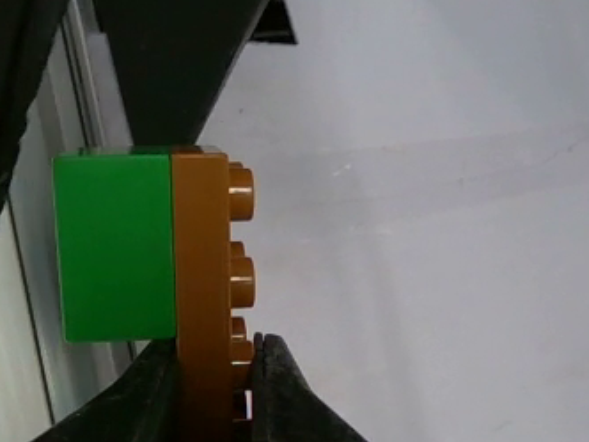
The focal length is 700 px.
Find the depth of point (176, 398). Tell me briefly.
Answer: The camera depth at point (176, 398) is 113 millimeters.
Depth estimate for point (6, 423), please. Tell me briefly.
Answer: Along the camera's viewing axis, point (6, 423) is 268 millimeters out.
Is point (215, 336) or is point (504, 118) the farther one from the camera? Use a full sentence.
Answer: Ranking point (215, 336) and point (504, 118) by depth, the farther comes out as point (504, 118).
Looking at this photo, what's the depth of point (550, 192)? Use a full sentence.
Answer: Seen from the camera, point (550, 192) lies at a depth of 497 millimeters.
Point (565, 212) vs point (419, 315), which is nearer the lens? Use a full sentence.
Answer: For point (565, 212) versus point (419, 315), closer to the camera is point (419, 315).
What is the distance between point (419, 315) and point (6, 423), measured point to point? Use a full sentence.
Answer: The real-world distance between point (419, 315) and point (6, 423) is approximately 231 millimeters.
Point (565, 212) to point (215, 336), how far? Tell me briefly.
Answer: Going straight from point (565, 212) to point (215, 336) covers 430 millimeters.
